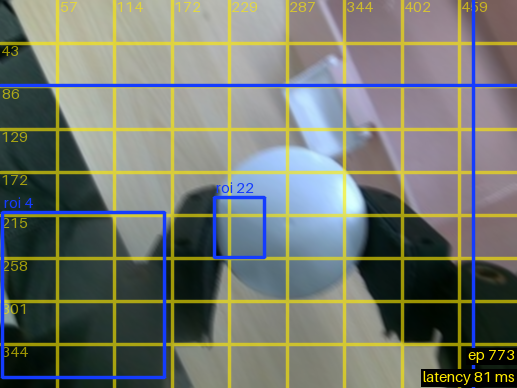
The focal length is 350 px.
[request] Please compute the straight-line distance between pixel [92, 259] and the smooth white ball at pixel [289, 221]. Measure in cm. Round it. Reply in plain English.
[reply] Somewhere around 37 cm.
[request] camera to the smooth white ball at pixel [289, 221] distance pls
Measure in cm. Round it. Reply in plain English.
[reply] About 9 cm.
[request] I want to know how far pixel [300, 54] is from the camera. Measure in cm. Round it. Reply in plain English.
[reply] Close to 28 cm.
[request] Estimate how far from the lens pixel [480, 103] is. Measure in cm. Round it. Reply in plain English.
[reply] 28 cm, roughly.
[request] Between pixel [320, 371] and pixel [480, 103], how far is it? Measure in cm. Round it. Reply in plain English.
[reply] Just about 25 cm.
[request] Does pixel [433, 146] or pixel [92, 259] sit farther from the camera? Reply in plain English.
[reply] Pixel [92, 259].
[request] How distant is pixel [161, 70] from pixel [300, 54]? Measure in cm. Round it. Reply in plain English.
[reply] I get 12 cm.
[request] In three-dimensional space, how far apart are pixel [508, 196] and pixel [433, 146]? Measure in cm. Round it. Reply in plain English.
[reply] Close to 7 cm.
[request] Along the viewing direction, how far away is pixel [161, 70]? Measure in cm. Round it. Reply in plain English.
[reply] 30 cm, roughly.
